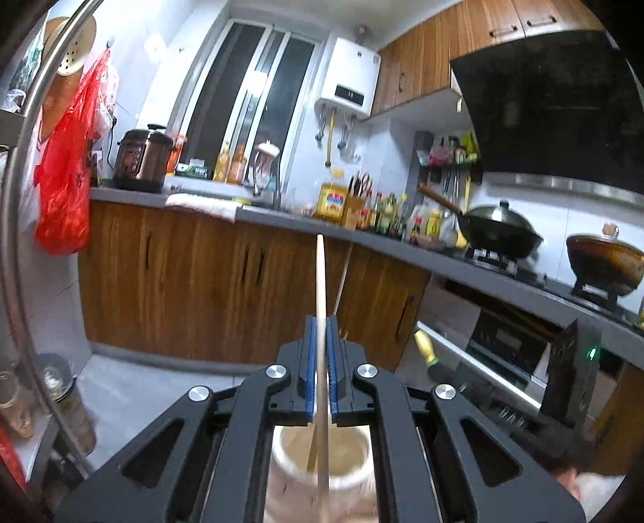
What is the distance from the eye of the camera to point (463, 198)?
1078 millimetres

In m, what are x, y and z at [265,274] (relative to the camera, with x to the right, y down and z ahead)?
(-0.214, 0.040, 0.976)

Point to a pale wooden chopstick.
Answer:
(320, 277)

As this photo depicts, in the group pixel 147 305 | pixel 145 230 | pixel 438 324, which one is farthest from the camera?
pixel 147 305

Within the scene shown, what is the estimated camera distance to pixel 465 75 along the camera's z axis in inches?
27.36

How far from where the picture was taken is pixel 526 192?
2.546ft

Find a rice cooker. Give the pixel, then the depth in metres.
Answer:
(141, 159), 0.745 metres

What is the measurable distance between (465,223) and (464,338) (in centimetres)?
40.7

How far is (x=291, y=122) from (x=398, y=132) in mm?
724

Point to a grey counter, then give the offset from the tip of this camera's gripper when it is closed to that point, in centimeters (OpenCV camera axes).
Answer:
[281, 219], offset (-14.1, -20.4, 78.6)

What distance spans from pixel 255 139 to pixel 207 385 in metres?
1.463

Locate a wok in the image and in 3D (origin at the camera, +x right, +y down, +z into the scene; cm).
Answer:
(499, 231), at (56.2, -10.3, 61.9)

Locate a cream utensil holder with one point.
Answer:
(290, 462)

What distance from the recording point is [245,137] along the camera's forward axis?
142.0cm

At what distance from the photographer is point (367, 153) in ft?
4.975

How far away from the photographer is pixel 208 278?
897 mm

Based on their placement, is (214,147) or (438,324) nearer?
(438,324)

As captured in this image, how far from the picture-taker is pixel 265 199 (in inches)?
53.07

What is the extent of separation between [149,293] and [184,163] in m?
0.878

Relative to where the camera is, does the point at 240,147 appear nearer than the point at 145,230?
No

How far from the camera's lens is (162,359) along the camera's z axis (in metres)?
0.898

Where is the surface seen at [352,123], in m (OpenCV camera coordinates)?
(0.220, -0.934, 1.443)

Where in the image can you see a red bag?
(65, 188)
